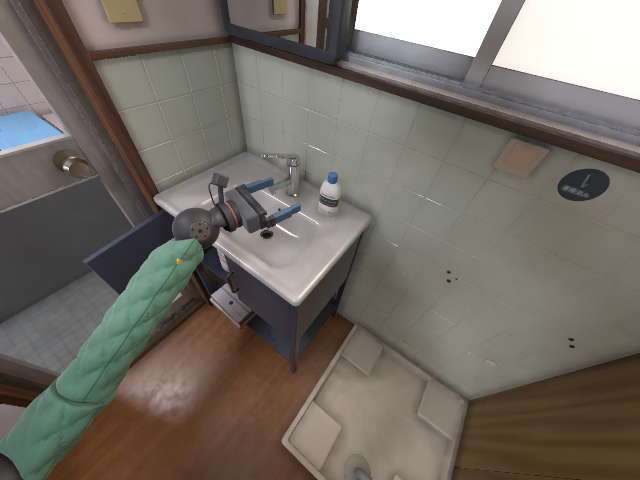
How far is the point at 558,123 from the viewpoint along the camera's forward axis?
467mm

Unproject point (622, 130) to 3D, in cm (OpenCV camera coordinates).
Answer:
(54.3, -19.7, 43.2)

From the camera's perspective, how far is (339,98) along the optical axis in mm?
662

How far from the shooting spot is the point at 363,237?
3.042 feet

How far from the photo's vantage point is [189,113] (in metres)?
0.76

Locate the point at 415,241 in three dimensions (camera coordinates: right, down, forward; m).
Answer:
(0.315, 0.005, 0.794)

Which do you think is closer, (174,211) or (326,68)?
(326,68)

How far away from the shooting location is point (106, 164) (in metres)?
0.71

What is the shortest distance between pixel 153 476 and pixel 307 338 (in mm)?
761

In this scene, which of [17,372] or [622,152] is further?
[17,372]

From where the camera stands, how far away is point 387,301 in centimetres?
107.7

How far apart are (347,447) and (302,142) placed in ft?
4.08

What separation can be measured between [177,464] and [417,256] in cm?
123.0

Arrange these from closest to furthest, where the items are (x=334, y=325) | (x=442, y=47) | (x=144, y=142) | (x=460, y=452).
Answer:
(x=442, y=47), (x=144, y=142), (x=460, y=452), (x=334, y=325)

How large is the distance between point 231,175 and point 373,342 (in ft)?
3.54

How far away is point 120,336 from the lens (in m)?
0.42

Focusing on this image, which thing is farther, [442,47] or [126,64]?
[126,64]

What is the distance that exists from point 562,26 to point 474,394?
1307 mm

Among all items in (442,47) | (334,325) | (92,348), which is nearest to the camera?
(92,348)

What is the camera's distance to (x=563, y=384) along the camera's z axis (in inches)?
28.96

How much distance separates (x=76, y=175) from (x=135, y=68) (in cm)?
31.1

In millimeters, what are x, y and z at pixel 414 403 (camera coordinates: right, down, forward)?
(452, 782, 1151)

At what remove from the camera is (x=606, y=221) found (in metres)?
0.49
